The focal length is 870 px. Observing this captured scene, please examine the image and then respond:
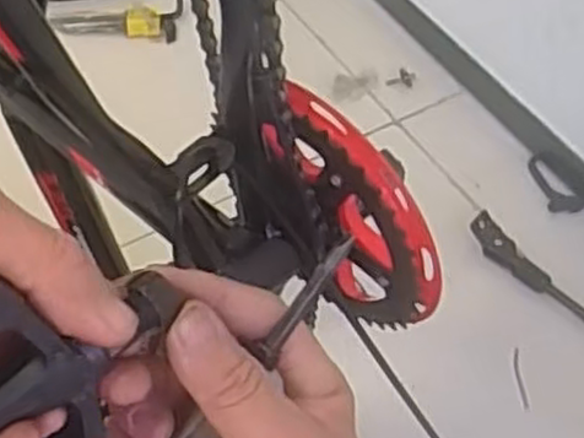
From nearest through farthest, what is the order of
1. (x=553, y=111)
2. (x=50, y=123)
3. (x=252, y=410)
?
1. (x=252, y=410)
2. (x=50, y=123)
3. (x=553, y=111)

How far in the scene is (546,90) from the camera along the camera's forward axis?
43.68 inches

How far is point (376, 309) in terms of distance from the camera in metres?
0.488

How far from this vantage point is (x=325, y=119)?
0.423 meters

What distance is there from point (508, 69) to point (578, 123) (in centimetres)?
12.6

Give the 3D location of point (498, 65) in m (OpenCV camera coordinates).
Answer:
(0.270, -0.200, 1.160)

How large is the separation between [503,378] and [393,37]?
0.538m

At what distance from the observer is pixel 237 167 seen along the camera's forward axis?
0.440 metres

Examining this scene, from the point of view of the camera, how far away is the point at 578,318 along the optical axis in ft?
3.312

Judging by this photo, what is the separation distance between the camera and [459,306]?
101.1 centimetres

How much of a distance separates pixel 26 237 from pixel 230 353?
7.8 cm

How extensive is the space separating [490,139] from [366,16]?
0.872 feet

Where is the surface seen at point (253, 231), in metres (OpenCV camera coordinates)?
(-0.020, 0.006, 0.457)

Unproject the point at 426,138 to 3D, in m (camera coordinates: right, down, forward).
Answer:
(0.180, -0.108, 1.184)

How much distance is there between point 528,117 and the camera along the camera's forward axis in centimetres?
115.2

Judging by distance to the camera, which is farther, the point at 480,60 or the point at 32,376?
the point at 480,60

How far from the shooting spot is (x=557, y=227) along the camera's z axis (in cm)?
108.3

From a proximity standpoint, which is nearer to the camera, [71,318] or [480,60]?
[71,318]

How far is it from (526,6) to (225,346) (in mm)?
906

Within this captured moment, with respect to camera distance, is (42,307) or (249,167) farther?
(249,167)

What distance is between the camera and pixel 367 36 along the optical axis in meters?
1.275

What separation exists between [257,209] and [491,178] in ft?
2.405

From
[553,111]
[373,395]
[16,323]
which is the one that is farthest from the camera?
[553,111]
